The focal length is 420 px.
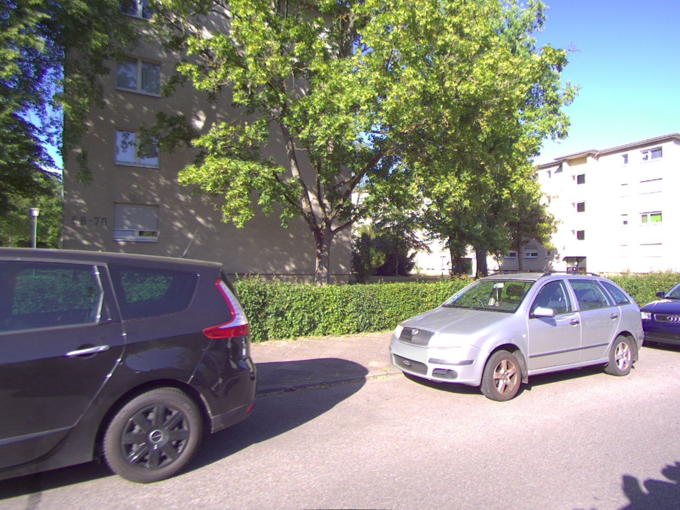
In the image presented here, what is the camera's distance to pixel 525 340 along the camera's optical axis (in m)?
4.99

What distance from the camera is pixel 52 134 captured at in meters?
10.6

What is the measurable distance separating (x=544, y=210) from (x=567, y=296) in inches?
1717

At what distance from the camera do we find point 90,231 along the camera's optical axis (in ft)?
51.5

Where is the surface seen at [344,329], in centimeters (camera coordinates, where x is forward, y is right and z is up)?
(927, 9, -159)

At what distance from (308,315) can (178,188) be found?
35.8 feet

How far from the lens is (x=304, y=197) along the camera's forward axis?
626 inches

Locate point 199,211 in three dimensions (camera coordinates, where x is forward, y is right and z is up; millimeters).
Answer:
(17429, -5797, 1711)

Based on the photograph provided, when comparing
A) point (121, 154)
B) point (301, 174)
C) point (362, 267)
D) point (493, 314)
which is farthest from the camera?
point (362, 267)

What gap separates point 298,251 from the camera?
19391 mm

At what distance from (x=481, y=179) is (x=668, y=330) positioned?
28.2 ft

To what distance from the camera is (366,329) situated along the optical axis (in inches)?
366

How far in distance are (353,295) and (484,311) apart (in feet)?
14.2

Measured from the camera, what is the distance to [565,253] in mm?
41661

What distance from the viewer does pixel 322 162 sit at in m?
12.8

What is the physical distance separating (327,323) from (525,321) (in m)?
4.70

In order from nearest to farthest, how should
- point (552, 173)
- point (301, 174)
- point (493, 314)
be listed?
point (493, 314) → point (301, 174) → point (552, 173)

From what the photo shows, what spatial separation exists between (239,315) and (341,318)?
5648 mm

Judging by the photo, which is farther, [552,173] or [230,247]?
[552,173]

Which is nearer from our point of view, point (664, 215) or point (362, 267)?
point (362, 267)

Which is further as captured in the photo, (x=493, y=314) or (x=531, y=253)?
(x=531, y=253)

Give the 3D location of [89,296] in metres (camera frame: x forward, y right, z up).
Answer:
(3.01, -1.78, -0.28)

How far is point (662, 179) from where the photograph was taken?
3458cm
